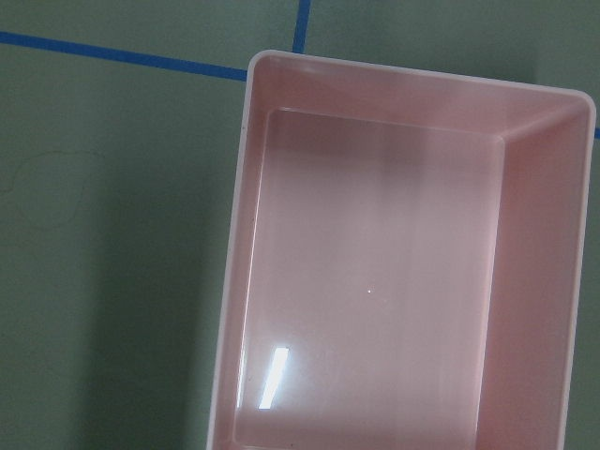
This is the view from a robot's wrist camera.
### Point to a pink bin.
(x=394, y=282)

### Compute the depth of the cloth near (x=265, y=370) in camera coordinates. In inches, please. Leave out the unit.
can't see any cloth

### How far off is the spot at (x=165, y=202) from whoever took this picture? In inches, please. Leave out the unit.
15.2

